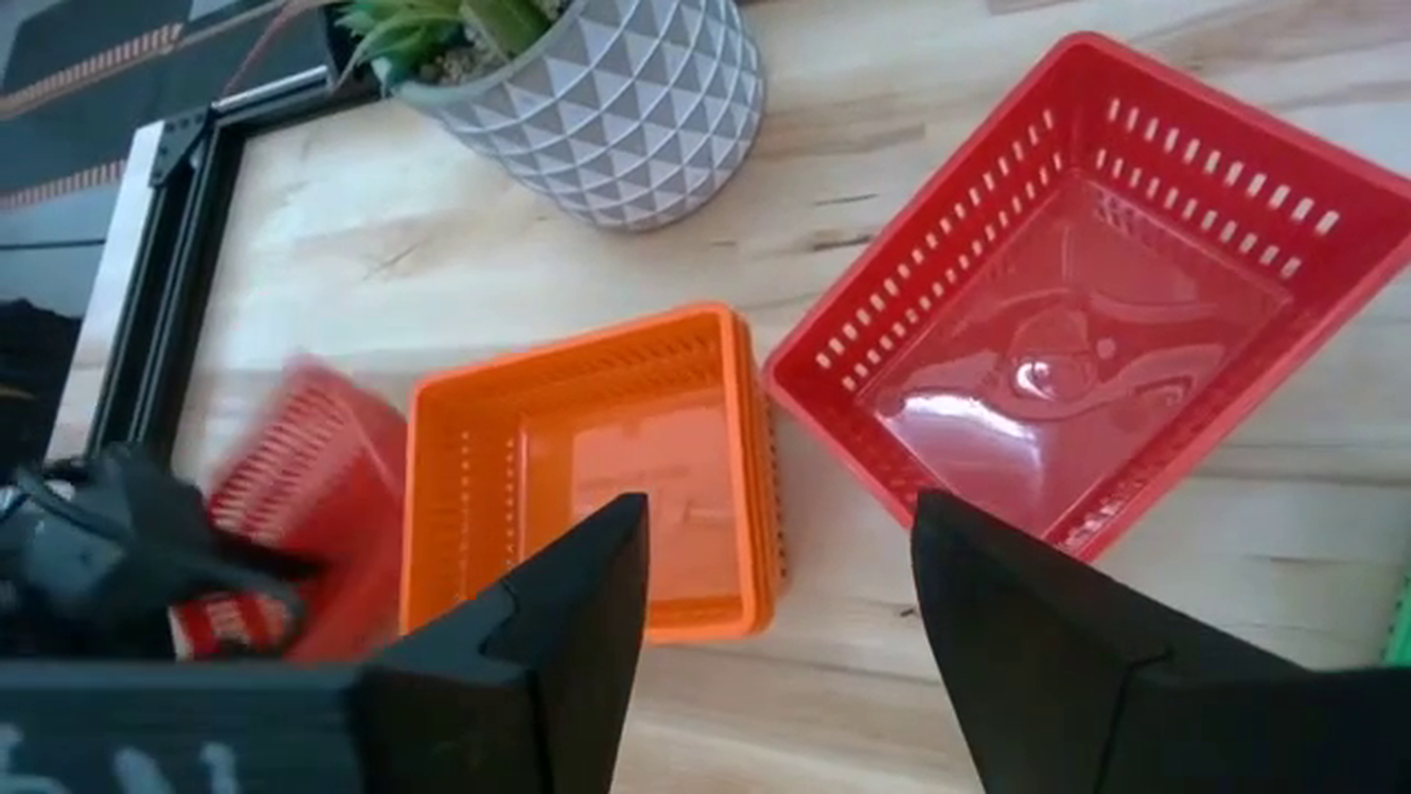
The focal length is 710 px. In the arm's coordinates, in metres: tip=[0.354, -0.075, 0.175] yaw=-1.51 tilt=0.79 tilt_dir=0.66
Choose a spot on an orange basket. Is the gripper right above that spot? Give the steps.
Orange basket: at (587, 477)
Spot straight below the gripper: (984, 563)
Gap right in the picture ~ -0.179 m
Gap up in the picture ~ 0.044 m
Picture right, in the arm's axes = (cos(yaw), sin(yaw)) = (cos(-1.51), sin(-1.51)) = (0.061, -0.998)
Picture up, in the arm's axes = (-sin(yaw), cos(yaw)) = (0.998, 0.061)
Move = gap right * picture right + gap up * picture up = -0.179 * (0.061, -0.998) + 0.044 * (0.998, 0.061) = (0.033, 0.181) m
Target = tip + move = (0.354, -0.075) + (0.033, 0.181) = (0.387, 0.106) m
Length of the move = sqrt(0.033**2 + 0.181**2) = 0.184 m
Lined up (within 0.02 m)? 0.184 >= 0.02, so no
